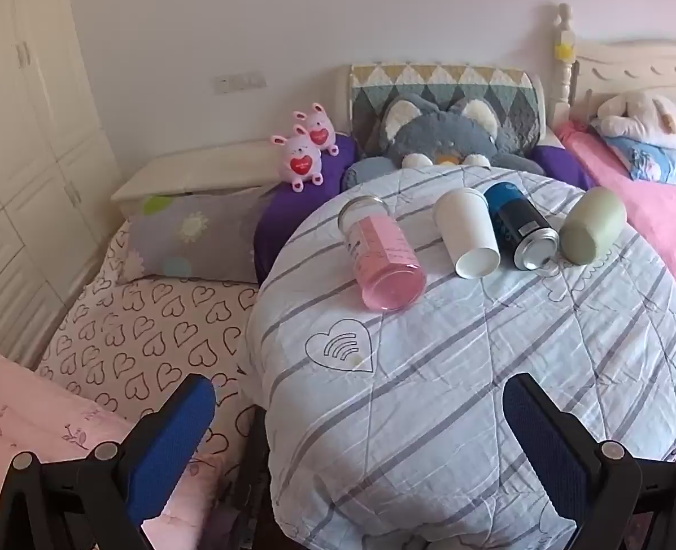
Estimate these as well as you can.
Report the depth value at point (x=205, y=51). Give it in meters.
Roughly 1.220m.
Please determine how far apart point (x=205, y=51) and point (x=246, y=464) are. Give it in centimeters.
roughly 154.6cm
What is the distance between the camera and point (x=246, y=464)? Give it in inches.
Close to 27.5in.
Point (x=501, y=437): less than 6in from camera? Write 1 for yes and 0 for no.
0
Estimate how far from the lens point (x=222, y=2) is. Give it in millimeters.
I'd estimate 1053mm.
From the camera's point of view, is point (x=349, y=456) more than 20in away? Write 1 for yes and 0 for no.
0
